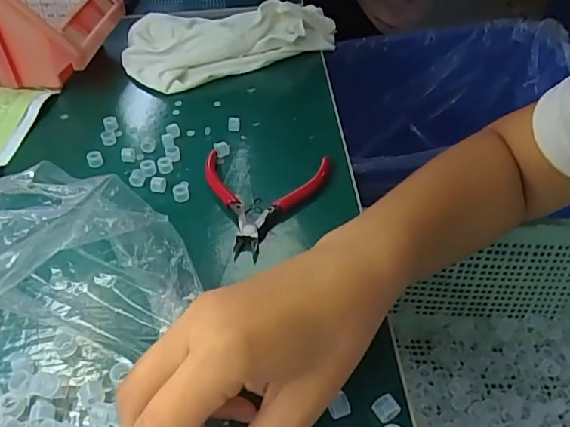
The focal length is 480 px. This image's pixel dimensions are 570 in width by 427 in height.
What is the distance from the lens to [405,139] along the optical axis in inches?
40.65

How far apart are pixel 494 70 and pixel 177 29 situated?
0.717m

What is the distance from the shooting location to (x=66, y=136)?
1.452ft

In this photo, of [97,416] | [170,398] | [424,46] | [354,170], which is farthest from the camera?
[424,46]

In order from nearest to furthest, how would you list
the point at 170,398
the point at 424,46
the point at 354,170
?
1. the point at 170,398
2. the point at 354,170
3. the point at 424,46

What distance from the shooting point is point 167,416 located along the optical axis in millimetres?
183

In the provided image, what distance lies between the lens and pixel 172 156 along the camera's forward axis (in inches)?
15.75

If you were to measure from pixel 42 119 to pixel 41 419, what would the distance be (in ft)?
1.018

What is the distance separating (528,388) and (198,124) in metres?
0.354

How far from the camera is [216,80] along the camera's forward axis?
503 mm

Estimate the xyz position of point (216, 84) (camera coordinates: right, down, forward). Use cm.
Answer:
(-7.3, -13.7, 50.2)

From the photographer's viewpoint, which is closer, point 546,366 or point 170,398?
point 170,398

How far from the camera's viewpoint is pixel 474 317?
0.437 metres

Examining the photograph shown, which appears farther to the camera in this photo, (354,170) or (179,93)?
(354,170)

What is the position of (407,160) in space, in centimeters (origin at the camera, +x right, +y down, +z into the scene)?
(16.4, -7.2, 65.8)

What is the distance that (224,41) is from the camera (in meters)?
0.510

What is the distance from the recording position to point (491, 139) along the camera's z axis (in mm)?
368

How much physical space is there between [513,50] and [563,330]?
71.6 centimetres

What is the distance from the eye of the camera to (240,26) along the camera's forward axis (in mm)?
518

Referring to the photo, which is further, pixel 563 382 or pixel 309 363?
pixel 563 382

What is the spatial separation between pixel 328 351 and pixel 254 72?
37.5 centimetres

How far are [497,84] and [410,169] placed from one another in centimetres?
47.3

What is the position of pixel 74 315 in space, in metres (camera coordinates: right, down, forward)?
(-0.123, 0.059, 0.275)
